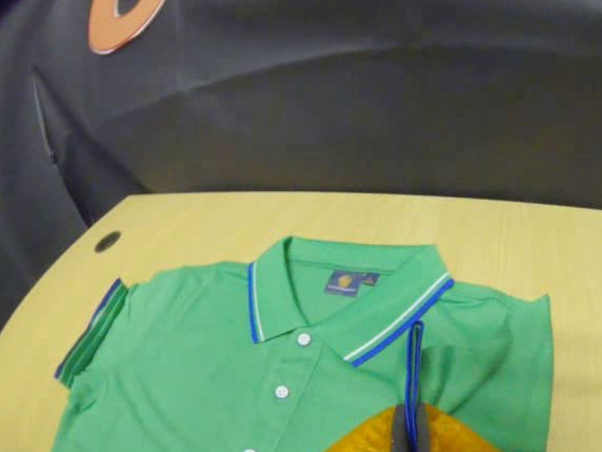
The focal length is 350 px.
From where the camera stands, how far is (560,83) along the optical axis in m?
0.22

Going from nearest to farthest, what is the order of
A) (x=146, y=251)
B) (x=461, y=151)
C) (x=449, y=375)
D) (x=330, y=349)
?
1. (x=449, y=375)
2. (x=330, y=349)
3. (x=461, y=151)
4. (x=146, y=251)

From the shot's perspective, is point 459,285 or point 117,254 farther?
point 117,254

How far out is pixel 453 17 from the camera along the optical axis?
231 millimetres

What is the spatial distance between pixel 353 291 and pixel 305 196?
0.20 meters

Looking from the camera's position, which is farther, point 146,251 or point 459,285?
point 146,251

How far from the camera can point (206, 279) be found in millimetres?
327

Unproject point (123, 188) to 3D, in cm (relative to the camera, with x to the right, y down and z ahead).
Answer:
(-38.2, -9.7, 64.1)

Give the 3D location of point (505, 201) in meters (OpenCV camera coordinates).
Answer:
(0.221, -0.037, 0.325)

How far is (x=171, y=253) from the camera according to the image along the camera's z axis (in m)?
0.40

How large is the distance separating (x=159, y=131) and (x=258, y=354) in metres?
0.42

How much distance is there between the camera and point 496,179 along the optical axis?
1.036 ft

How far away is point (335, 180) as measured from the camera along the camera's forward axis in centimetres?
41.7

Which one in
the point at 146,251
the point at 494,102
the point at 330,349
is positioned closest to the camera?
the point at 330,349

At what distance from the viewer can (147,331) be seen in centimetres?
28.6

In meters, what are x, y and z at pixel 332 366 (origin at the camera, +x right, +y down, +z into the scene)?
(0.016, 0.103, 0.204)

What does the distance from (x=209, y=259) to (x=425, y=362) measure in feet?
0.86

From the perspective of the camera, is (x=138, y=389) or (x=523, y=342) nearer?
(x=523, y=342)

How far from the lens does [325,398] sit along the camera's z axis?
184 mm

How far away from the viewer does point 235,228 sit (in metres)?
0.41

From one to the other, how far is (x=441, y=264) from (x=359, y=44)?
0.830 ft

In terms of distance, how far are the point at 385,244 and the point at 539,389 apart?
201 millimetres

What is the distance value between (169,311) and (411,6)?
0.39m
